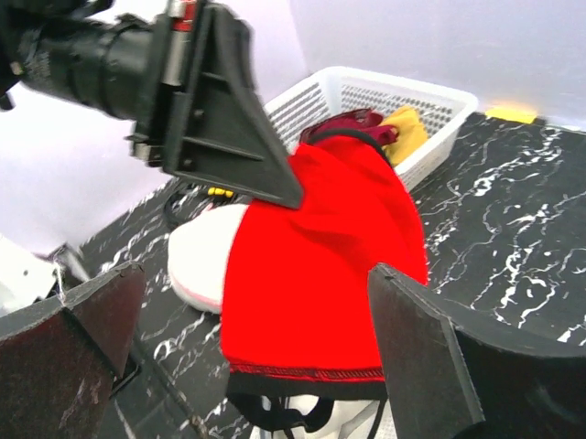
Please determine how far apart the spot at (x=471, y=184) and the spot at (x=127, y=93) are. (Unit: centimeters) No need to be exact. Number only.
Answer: 55
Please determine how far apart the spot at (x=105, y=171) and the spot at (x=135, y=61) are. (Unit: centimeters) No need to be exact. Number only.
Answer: 65
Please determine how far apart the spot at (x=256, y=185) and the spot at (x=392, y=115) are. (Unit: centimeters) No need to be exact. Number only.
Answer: 54
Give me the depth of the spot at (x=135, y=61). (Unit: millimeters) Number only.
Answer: 223
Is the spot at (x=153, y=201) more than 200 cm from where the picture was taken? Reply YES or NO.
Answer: NO
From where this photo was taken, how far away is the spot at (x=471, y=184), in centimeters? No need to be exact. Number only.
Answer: 64
